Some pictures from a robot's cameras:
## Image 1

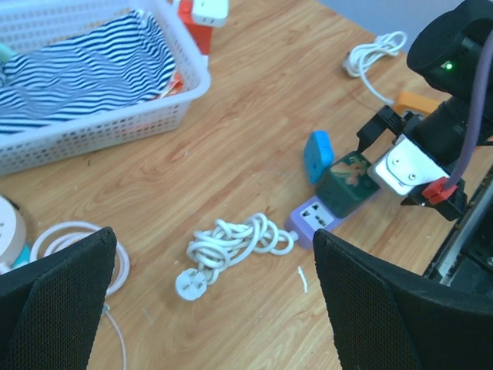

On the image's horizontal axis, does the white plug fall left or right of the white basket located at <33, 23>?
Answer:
Right.
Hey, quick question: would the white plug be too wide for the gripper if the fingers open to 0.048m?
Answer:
No.
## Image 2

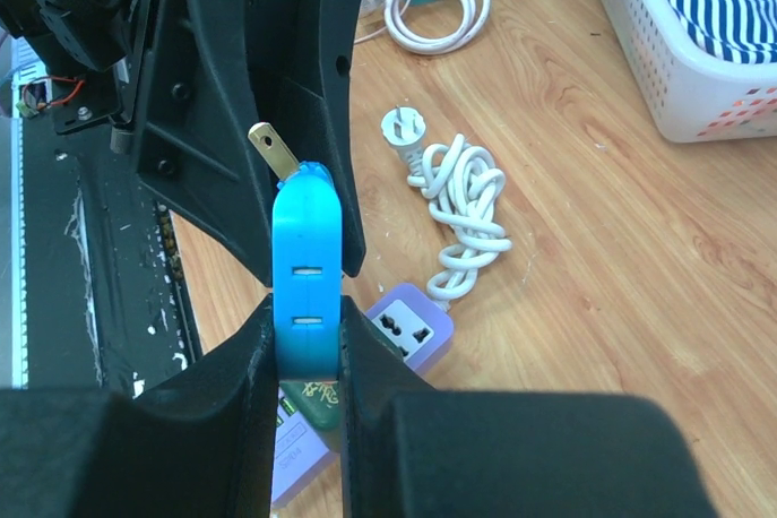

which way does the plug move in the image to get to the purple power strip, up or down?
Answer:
Down.
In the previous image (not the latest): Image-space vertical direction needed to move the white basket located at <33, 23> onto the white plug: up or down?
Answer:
Down.
